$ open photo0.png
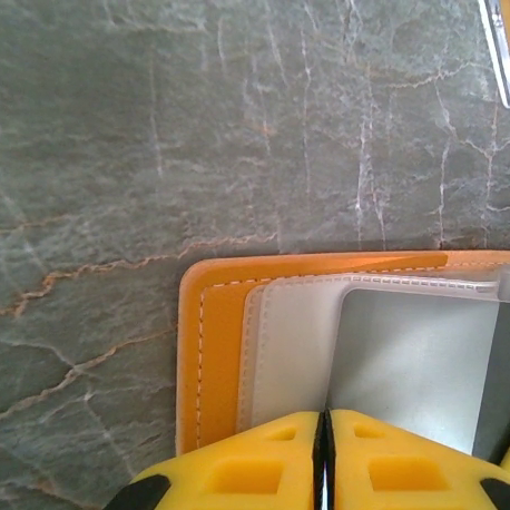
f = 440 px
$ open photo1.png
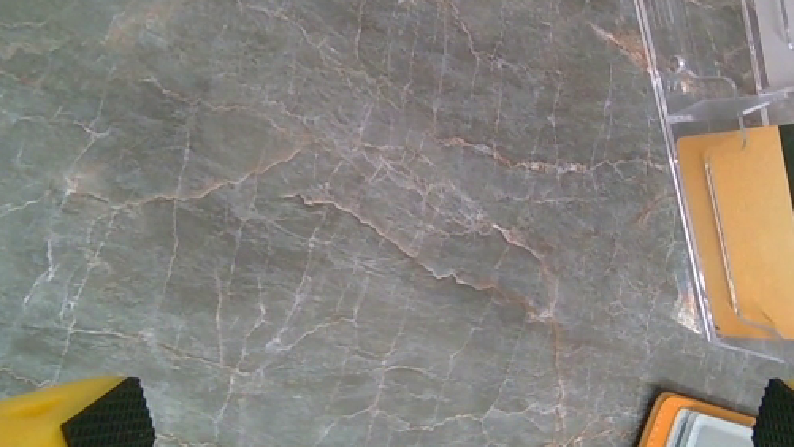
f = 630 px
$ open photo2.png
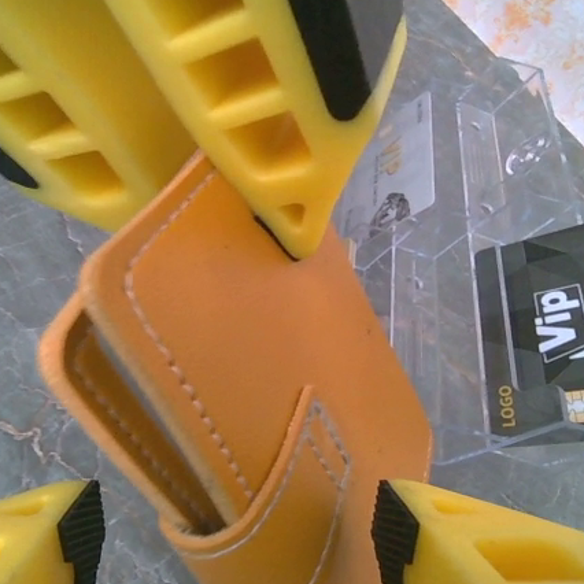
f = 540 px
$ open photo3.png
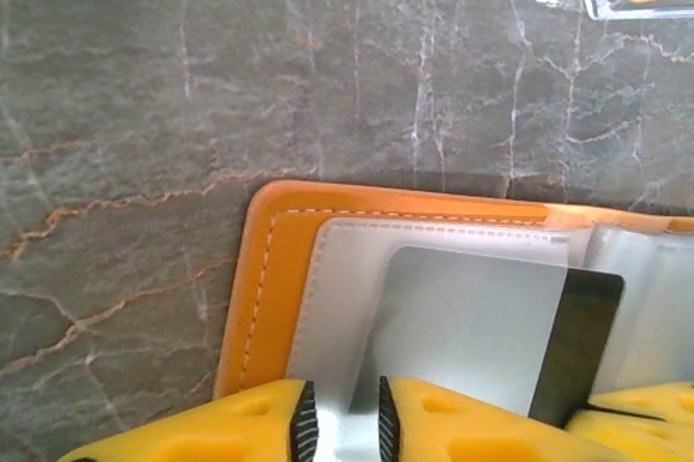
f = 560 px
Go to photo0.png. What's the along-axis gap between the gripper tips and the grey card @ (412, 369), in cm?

0.8 cm

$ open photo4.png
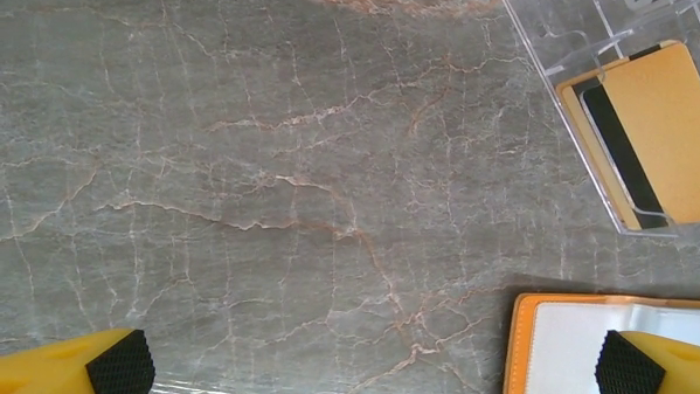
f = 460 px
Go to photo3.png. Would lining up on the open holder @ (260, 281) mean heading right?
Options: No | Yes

No

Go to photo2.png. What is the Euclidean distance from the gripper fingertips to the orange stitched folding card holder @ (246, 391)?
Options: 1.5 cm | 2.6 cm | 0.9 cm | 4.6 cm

2.6 cm

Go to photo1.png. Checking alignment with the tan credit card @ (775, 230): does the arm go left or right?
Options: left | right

right

